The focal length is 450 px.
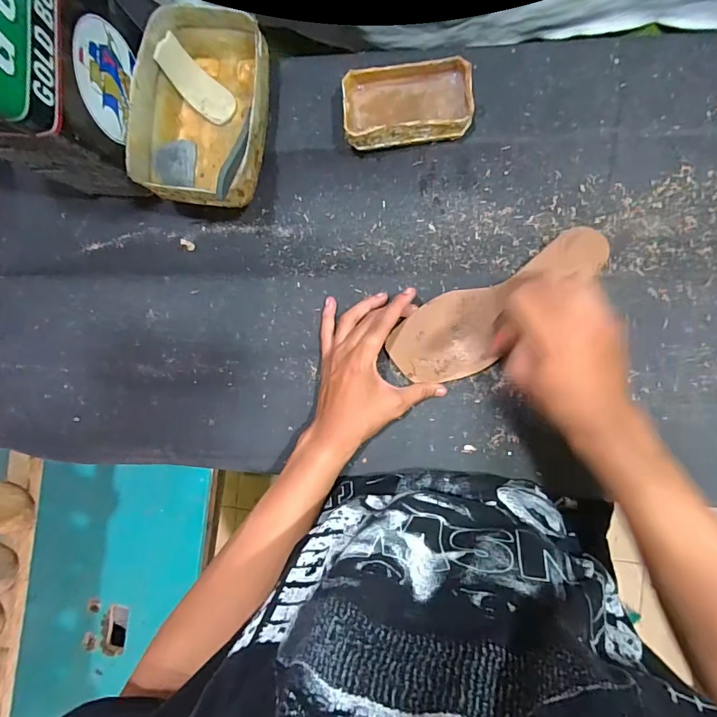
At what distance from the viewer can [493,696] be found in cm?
21.4

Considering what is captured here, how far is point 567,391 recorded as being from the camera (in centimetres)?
35.2

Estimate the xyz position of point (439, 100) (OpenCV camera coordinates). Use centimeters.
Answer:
(8.3, -26.4, 45.9)

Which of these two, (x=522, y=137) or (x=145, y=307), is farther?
(x=145, y=307)

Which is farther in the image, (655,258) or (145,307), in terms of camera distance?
(145,307)

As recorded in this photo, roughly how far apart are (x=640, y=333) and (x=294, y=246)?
0.382m

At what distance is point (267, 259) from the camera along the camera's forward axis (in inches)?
20.54

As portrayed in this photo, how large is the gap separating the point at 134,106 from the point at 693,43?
0.569 metres

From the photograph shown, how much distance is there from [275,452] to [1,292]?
15.55 inches

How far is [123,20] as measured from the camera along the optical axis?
46.3 centimetres

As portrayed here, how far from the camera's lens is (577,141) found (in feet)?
1.529

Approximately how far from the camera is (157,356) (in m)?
0.521

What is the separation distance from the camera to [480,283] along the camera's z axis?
1.555 feet

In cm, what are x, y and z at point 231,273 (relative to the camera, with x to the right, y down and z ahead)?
(-14.7, -9.9, 51.9)

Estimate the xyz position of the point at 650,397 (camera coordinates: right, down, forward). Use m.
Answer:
(0.295, 0.040, 0.454)

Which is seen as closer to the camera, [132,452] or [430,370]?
[430,370]

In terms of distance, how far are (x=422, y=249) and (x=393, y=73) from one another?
17.7cm

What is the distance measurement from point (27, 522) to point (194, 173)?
0.477 meters

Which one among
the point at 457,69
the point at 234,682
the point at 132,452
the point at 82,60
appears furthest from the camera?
the point at 132,452

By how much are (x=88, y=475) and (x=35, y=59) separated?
0.712 meters

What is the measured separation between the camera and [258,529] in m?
0.401

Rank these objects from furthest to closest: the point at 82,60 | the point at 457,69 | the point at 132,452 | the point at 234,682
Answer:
the point at 132,452
the point at 457,69
the point at 82,60
the point at 234,682

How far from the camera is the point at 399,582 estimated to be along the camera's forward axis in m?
0.284
